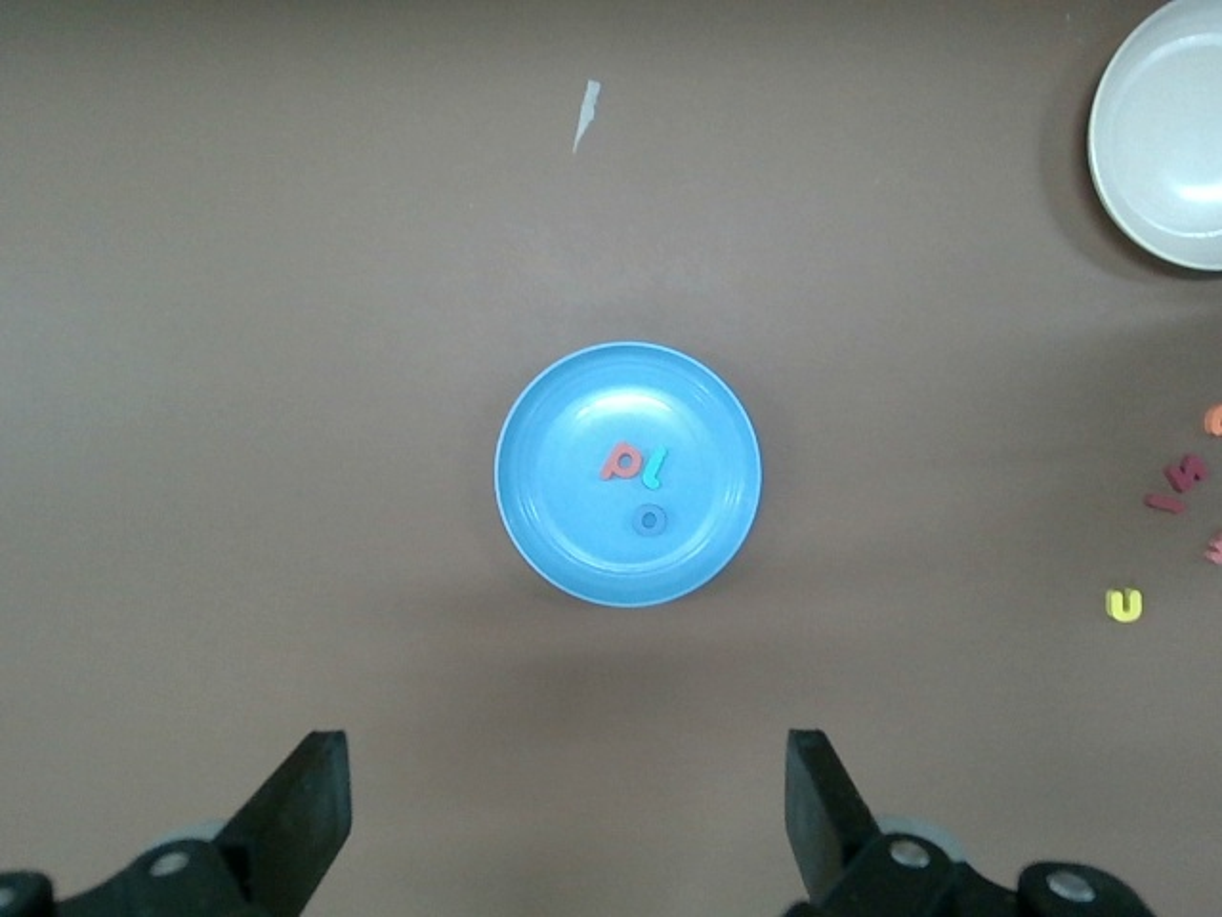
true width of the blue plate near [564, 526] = 0.197 m
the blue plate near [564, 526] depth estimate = 0.568 m
